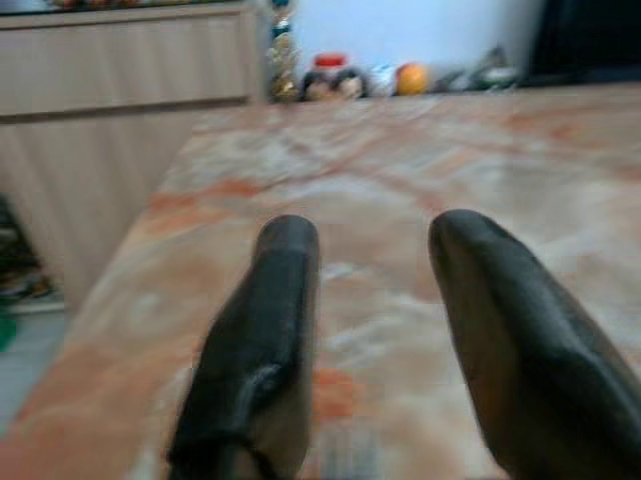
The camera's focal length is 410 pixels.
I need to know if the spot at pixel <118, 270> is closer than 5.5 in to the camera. no
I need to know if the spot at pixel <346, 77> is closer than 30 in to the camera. no
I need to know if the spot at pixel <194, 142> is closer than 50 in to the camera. yes
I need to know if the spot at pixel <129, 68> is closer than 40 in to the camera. yes
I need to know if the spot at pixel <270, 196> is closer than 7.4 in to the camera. no
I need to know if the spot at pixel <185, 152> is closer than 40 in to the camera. yes
